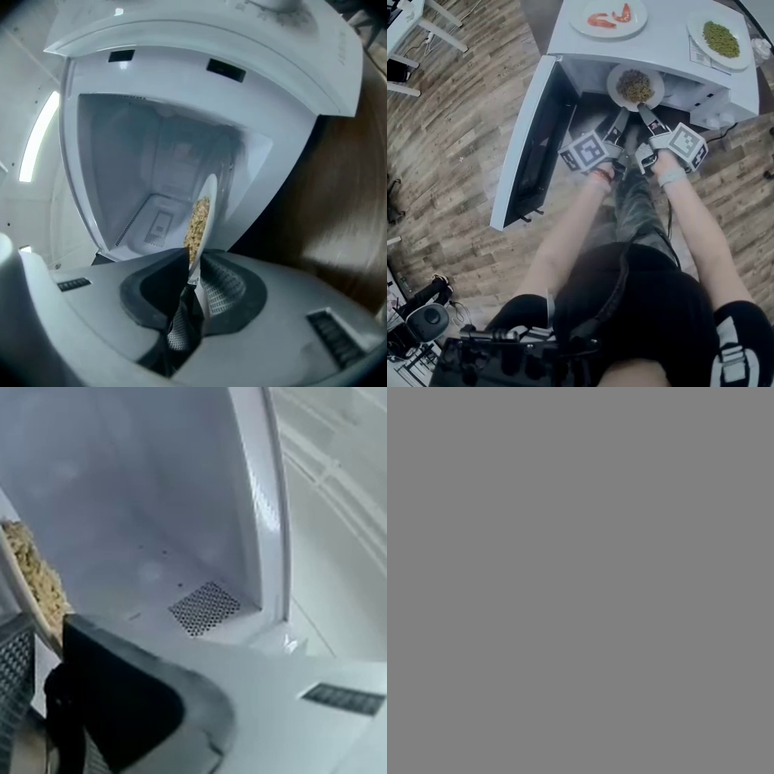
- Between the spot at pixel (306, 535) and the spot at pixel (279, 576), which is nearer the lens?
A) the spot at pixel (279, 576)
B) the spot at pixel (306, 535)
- A)
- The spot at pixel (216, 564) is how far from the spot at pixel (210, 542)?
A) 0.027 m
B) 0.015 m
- A)
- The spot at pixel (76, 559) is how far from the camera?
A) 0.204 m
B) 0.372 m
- B)
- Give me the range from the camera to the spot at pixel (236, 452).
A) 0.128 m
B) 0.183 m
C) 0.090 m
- B)
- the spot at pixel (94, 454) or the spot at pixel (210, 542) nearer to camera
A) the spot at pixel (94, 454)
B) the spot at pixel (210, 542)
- B)
